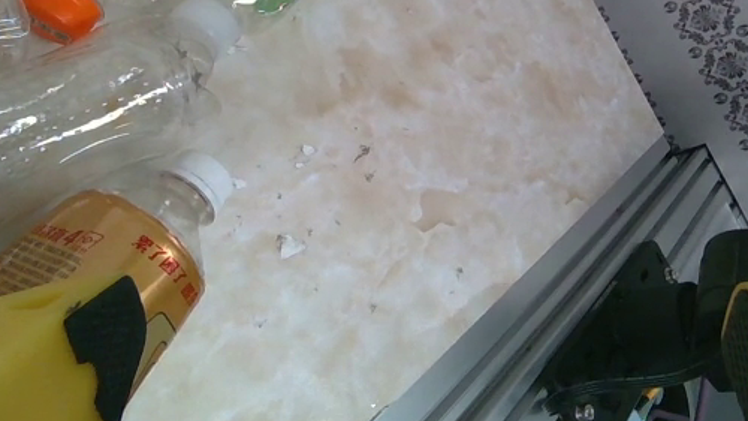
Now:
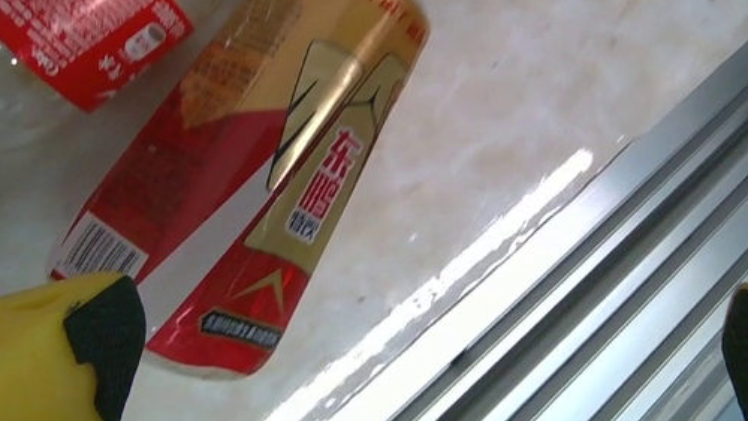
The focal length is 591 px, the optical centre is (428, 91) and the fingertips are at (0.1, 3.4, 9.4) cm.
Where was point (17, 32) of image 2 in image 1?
out of view
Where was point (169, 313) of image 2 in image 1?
out of view
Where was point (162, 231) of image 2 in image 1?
out of view
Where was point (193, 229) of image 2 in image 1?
out of view
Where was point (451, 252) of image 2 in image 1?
out of view
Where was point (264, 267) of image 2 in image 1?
out of view
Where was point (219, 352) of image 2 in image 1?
out of view
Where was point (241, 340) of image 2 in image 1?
out of view
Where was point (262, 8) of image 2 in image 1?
[32, 256]
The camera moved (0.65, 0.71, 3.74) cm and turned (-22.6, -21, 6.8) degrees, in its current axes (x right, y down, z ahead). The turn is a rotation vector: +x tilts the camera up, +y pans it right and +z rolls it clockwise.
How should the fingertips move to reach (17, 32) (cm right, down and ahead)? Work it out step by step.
In image 1: out of view, so can't triangulate
Depth by eye ≈ 16.8 cm
Right of the camera ≈ -11.9 cm
Down from the camera ≈ -1.7 cm
From the fingertips = (right, down, depth) − fingertips = (-11.9, -1.7, 16.8) − (0.1, 3.4, 9.4) = (-12.0, -5.1, 7.4) cm
Between the fingers? no
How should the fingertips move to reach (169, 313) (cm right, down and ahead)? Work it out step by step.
In image 1: out of view, so can't triangulate
Depth by eye ≈ 16.0 cm
Right of the camera = (x − centre x) × depth ÷ focal length = (169 − 428) × 16.0 ÷ 591 = -7.0 cm
Down from the camera = (y − centre y) × depth ÷ focal length = (313 − 91) × 16.0 ÷ 591 = 6.0 cm
From the fingertips = (right, down, depth) − fingertips = (-7.0, 6.0, 16.0) − (0.1, 3.4, 9.4) = (-7.1, 2.6, 6.6) cm
Between the fingers? no
